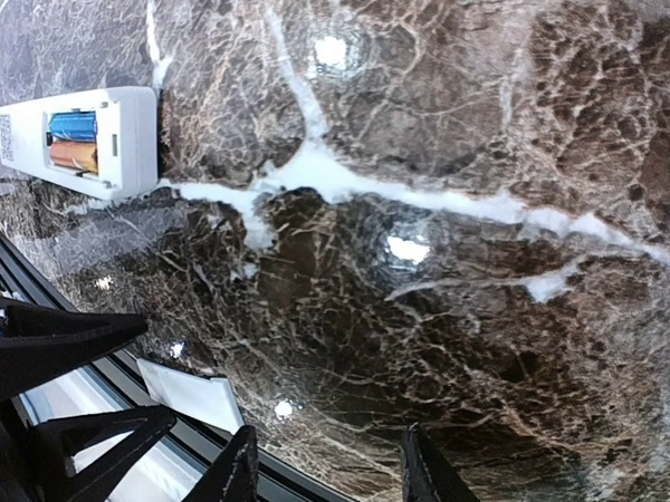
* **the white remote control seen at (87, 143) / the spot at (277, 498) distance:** 164 mm
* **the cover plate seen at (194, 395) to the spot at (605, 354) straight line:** 145 mm
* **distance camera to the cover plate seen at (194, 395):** 144 mm
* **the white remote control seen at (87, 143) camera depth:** 108 mm
